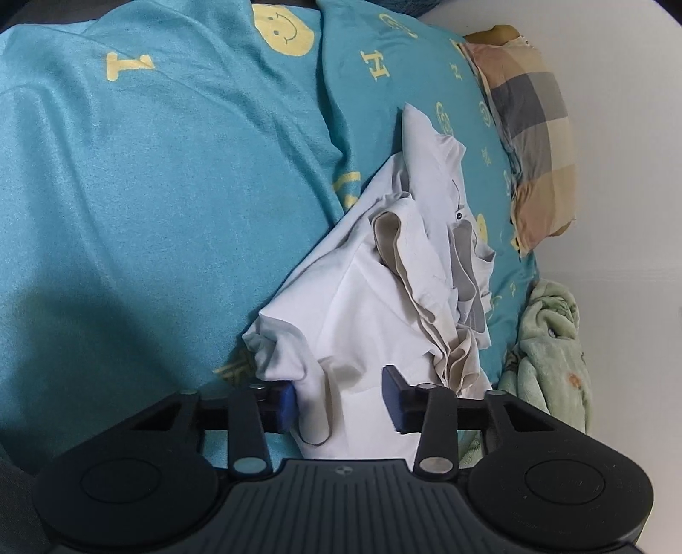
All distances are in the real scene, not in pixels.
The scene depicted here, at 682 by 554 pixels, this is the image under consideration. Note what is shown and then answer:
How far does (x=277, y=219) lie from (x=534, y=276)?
1.057m

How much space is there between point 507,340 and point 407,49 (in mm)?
678

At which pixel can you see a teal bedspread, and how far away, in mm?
(149,192), 133 mm

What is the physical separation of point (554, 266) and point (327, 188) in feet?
4.955

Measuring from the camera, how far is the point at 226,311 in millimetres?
169

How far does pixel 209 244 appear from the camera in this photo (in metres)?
0.161

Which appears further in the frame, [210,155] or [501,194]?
[501,194]

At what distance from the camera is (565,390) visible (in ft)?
1.782

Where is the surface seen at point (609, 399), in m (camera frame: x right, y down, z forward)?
(0.884, 0.334, 0.763)

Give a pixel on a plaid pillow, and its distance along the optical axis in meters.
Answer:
(533,141), 0.794 meters

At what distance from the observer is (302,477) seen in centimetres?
5.7

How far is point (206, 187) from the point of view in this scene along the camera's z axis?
15.8cm

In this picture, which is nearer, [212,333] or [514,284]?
[212,333]

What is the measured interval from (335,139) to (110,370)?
0.704 ft

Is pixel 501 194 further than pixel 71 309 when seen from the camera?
Yes

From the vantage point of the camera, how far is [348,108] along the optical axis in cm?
26.6

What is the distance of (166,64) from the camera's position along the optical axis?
129 millimetres

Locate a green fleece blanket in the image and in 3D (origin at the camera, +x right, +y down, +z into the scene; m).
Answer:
(550, 350), at (0.479, 0.118, 0.635)

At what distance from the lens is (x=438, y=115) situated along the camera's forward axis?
1.435 feet

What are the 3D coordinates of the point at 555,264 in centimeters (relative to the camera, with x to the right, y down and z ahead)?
(101.3, -17.1, 130.7)

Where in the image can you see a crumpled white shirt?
(375, 307)
